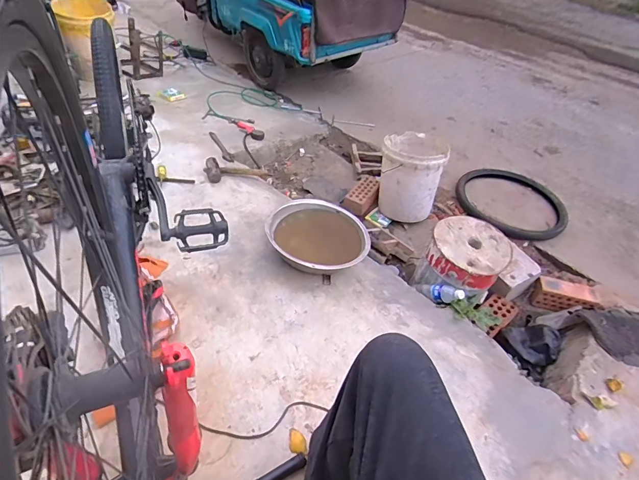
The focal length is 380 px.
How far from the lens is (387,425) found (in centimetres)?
49.4

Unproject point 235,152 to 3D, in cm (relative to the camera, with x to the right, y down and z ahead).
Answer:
(-42.6, -44.4, 192.1)

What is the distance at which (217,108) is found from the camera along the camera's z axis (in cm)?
222.9

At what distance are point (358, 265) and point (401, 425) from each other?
2.988 feet

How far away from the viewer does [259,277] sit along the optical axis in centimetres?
128.4

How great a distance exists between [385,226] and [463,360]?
2.824ft

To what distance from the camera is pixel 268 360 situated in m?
1.065

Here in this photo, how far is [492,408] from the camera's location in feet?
3.361

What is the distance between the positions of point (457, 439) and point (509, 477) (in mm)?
589

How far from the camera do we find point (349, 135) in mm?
2569

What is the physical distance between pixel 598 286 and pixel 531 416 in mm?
950

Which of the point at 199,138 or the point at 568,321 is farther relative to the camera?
the point at 199,138

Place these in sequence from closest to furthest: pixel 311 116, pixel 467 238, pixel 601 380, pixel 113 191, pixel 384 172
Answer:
pixel 113 191
pixel 601 380
pixel 467 238
pixel 384 172
pixel 311 116

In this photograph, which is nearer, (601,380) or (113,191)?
(113,191)

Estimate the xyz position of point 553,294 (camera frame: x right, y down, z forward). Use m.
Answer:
(0.940, 0.219, 1.526)

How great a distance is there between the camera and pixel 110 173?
0.737 meters

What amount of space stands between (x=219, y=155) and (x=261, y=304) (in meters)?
0.960

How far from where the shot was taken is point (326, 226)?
4.659 ft

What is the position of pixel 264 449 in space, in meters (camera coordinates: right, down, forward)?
(-0.131, 0.494, 0.894)

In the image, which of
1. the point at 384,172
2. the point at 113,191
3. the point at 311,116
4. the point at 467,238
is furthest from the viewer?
the point at 311,116

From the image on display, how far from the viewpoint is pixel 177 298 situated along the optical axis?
116.1 cm

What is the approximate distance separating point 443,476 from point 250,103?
2346 millimetres

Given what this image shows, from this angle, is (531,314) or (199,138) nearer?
(531,314)
